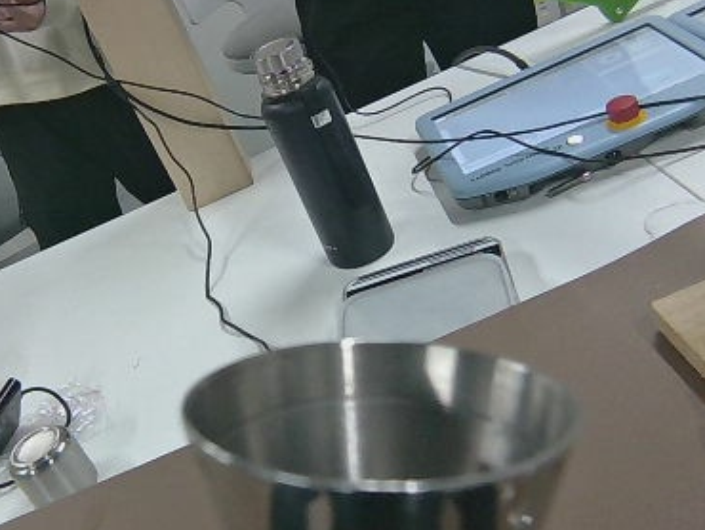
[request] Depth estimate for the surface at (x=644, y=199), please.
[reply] Maybe 786 mm.
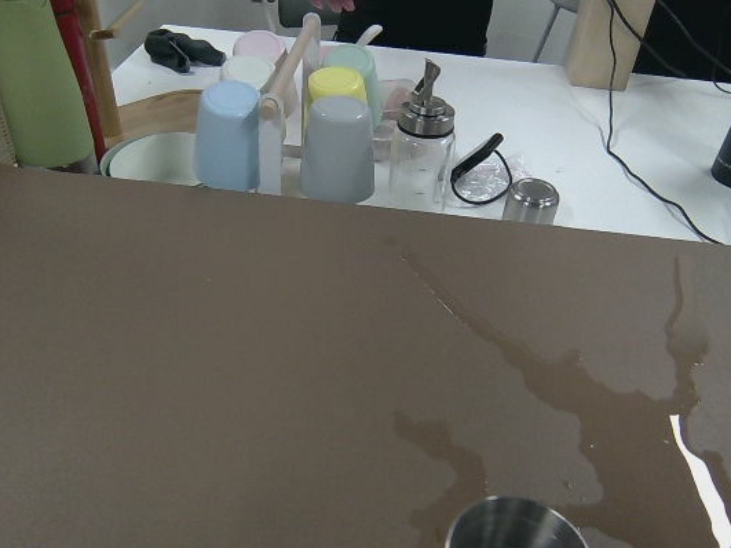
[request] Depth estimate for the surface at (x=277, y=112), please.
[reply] Maybe 553 mm.
